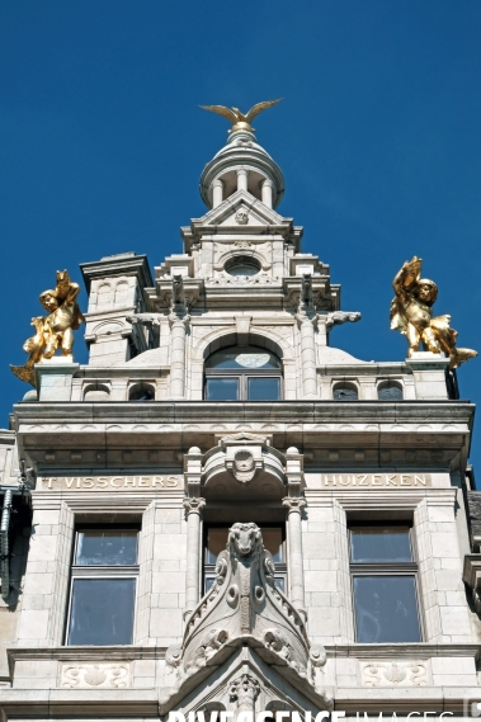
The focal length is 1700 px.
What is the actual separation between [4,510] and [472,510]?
9.00 meters

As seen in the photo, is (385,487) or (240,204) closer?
(385,487)

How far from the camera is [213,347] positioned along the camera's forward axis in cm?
2947

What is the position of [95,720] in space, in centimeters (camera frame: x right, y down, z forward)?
(-199, 495, 2343)

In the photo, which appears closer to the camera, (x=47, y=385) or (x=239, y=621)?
(x=239, y=621)

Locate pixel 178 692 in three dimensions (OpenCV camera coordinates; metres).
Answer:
(-0.85, 4.51, 23.15)

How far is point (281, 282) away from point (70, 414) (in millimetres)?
5310

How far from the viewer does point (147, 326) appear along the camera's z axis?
31.2 m

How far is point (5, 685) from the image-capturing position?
24.9 m

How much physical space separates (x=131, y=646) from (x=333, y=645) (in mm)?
2872

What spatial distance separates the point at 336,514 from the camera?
85.6 feet

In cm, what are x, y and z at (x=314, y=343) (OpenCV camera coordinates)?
(126, -30, 2911)

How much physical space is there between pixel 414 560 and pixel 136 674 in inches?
187

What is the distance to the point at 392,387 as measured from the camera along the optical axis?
28507 millimetres

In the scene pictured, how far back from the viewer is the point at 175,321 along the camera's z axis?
29569 mm

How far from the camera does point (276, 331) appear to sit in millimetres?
29579

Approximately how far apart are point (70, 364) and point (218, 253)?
440 cm

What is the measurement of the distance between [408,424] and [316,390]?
6.36ft

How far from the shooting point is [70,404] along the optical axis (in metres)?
27.2

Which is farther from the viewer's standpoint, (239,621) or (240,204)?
(240,204)

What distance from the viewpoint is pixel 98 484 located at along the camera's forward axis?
26653 millimetres
